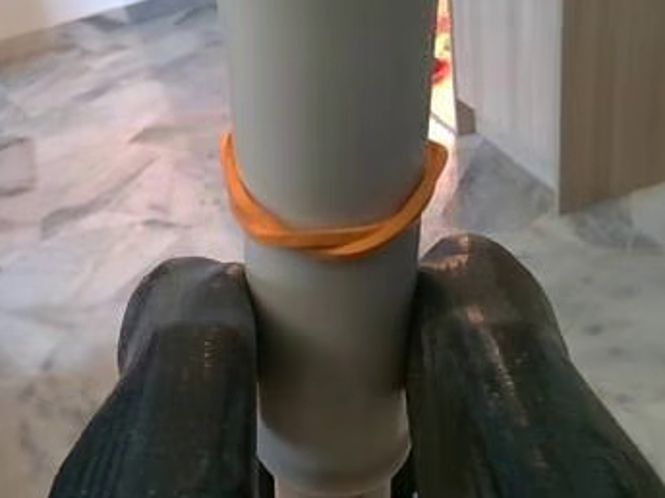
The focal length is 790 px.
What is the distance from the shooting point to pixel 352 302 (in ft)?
0.28

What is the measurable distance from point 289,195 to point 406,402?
0.03 meters

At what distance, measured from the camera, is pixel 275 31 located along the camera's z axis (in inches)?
2.66

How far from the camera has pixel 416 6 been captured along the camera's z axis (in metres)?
0.07

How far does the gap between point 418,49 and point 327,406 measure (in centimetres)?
4.3

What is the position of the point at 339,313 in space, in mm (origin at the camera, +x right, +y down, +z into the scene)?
(1, 7, 87)

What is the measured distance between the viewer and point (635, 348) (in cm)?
116.3

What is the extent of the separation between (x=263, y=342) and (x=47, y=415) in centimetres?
123.7

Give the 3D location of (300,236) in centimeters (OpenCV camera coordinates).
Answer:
(-0.3, -0.1, 7.9)

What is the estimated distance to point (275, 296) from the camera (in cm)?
8.6

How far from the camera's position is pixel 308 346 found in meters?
0.09

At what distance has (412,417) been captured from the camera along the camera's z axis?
90 millimetres

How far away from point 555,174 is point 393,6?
4.643 ft

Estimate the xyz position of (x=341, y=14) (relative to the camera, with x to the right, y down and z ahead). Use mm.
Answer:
(1, -20, 67)

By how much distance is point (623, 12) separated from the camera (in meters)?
1.28

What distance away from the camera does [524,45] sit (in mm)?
1403
